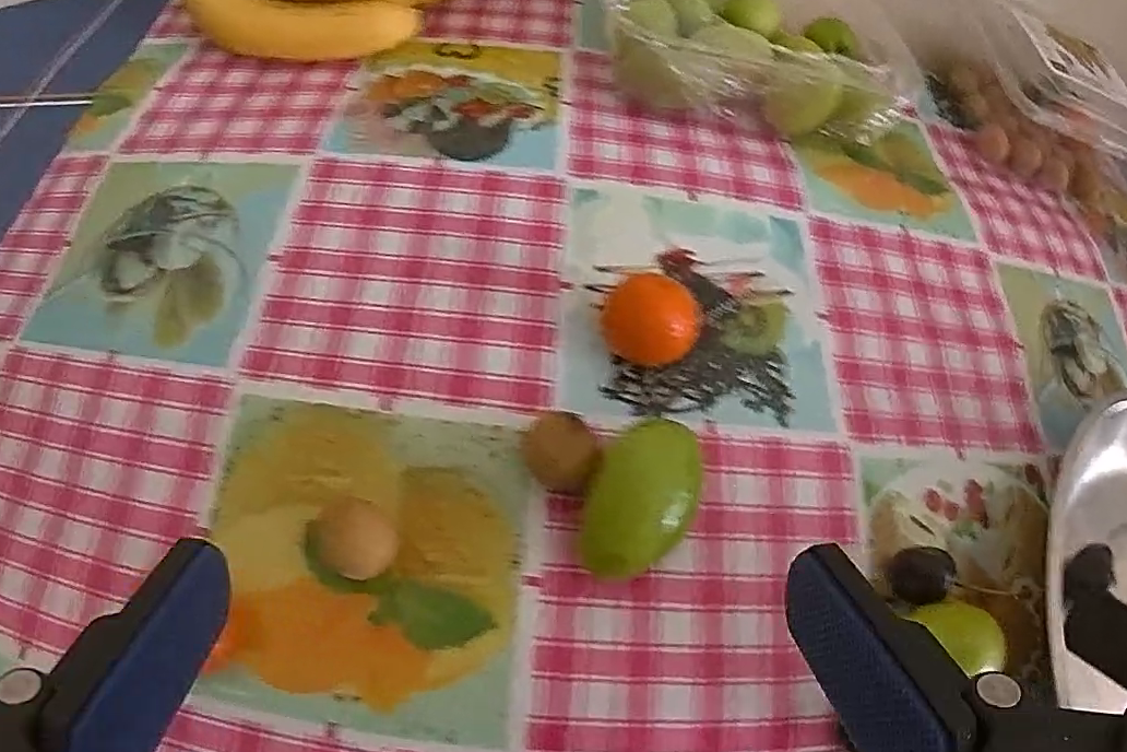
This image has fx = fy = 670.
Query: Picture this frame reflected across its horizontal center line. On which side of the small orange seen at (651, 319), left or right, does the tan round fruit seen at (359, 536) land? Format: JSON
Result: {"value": "left"}
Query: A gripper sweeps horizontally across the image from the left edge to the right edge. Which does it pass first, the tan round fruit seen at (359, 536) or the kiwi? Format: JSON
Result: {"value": "the tan round fruit"}
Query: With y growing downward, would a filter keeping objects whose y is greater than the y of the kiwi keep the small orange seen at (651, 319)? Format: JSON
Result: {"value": "no"}
